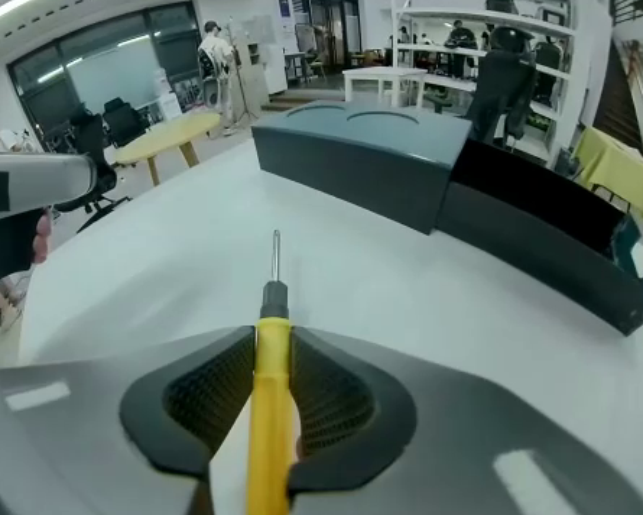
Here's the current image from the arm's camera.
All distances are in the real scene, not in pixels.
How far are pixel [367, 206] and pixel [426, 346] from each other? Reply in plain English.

Roughly 5.6 inches in a straight line.

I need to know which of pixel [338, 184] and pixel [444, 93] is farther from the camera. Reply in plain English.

Pixel [444, 93] lies farther out.

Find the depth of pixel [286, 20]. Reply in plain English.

Its depth is about 123.1 inches.

